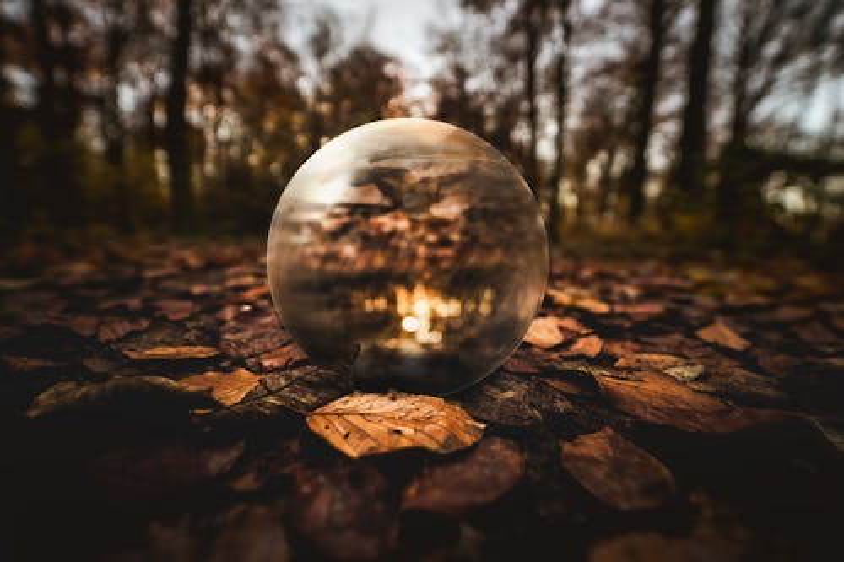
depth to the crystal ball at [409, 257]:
13 cm
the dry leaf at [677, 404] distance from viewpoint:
15 cm
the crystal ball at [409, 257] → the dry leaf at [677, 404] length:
9 cm
